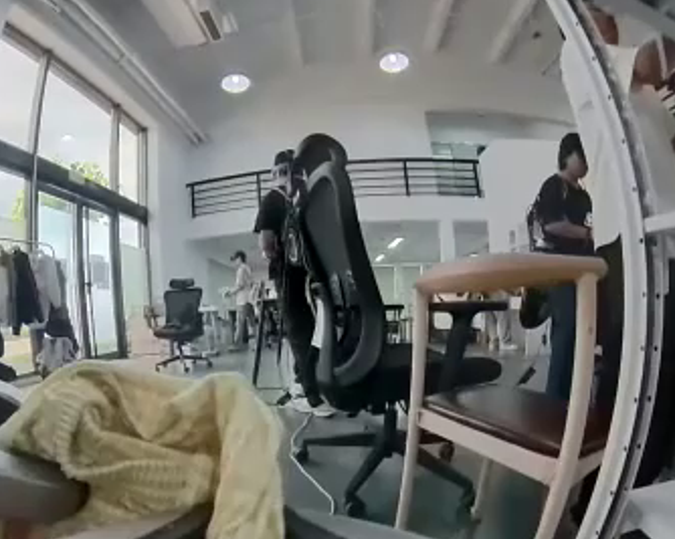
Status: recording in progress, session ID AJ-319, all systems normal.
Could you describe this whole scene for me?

This is a bright, high-ceilinged indoor space with tall windows on the left and a railed balcony at the back. Several people are standing around among office chairs and tables. Clothes hang on a rack near the windows, and some furniture and a knitted item are close to the camera.

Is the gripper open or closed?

Can't tell; no gripper jaws are clearly visible

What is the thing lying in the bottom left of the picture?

A pale yellow knitted garment or blanket

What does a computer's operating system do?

It manages the computer's hardware and lets other programs run on it.

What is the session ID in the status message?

AJ-319

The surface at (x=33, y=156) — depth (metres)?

2.57

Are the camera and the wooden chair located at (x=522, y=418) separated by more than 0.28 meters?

yes

